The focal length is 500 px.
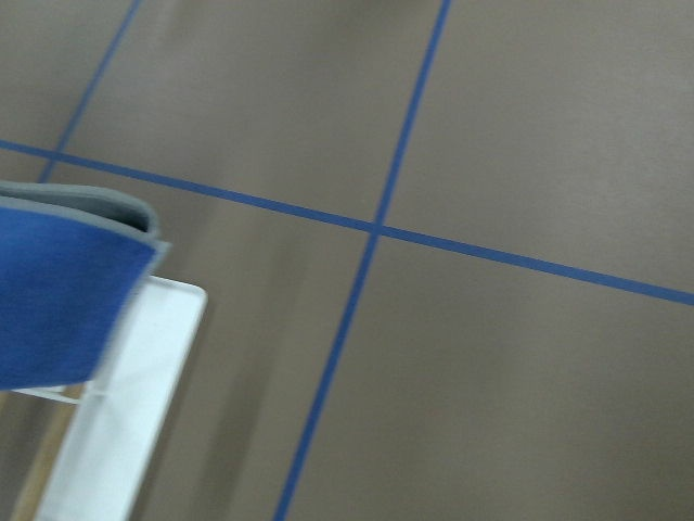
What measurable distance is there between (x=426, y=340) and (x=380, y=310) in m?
0.049

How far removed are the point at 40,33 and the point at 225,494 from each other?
1.930 feet

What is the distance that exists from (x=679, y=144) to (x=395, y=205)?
10.45 inches

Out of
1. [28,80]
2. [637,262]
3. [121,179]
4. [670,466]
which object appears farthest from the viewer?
[28,80]

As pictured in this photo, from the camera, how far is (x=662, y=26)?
0.497 metres

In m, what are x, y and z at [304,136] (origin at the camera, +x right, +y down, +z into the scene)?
(-0.046, -0.127, 0.521)

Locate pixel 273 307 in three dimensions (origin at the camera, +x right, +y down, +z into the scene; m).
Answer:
(-0.070, 0.046, 0.471)

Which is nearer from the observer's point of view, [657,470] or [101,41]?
[657,470]

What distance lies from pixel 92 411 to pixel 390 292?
29.9 centimetres

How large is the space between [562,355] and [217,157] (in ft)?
1.261

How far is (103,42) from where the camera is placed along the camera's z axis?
23.59 inches

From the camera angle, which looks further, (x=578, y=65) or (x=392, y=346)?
(x=578, y=65)

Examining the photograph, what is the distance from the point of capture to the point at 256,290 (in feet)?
1.572

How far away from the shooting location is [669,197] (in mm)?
447

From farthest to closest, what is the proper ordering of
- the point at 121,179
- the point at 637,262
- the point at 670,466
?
the point at 121,179 → the point at 637,262 → the point at 670,466

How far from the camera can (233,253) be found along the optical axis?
494 millimetres

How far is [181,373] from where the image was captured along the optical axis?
466 millimetres

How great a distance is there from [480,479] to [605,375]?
13.3 cm

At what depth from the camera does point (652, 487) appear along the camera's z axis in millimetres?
384

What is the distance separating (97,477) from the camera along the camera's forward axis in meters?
0.448

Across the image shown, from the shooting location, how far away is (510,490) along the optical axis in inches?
15.69

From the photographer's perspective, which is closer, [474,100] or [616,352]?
[616,352]

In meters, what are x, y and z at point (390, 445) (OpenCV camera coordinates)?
(0.036, 0.157, 0.421)
